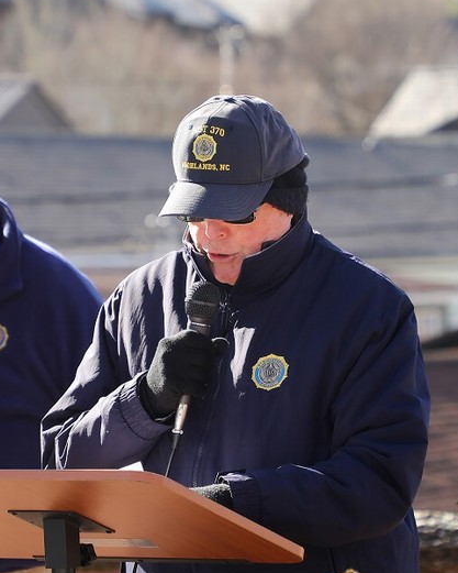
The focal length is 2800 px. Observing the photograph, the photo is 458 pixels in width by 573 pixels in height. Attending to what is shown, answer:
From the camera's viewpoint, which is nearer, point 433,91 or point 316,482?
point 316,482

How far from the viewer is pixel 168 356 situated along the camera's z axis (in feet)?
18.5

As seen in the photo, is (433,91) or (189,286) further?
(433,91)

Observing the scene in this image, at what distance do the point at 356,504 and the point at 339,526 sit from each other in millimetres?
60

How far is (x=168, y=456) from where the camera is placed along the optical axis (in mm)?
5948

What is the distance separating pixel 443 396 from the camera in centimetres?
1895

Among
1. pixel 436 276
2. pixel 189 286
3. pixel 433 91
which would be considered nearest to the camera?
pixel 189 286

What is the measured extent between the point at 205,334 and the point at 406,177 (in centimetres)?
4363

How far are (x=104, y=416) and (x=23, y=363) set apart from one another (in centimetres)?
221

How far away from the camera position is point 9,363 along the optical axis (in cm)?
803

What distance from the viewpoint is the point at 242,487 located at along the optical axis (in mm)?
5545

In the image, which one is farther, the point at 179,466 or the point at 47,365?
the point at 47,365

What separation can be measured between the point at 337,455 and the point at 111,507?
92cm

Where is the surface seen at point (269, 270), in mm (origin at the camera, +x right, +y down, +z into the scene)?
(86, -35, 5914)

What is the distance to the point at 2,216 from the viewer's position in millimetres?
8417

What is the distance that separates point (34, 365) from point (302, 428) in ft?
7.69

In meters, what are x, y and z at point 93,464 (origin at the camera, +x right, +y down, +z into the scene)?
(-0.29, 0.38, 5.92)

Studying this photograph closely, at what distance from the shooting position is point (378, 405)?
222 inches

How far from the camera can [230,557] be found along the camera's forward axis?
17.1ft

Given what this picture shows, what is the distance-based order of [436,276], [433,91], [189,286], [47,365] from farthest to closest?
1. [433,91]
2. [436,276]
3. [47,365]
4. [189,286]

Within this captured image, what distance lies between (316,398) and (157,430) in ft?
1.11

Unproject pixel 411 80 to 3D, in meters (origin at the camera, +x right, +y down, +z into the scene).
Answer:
(4.99, -5.62, 76.63)

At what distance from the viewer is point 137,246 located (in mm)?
41414
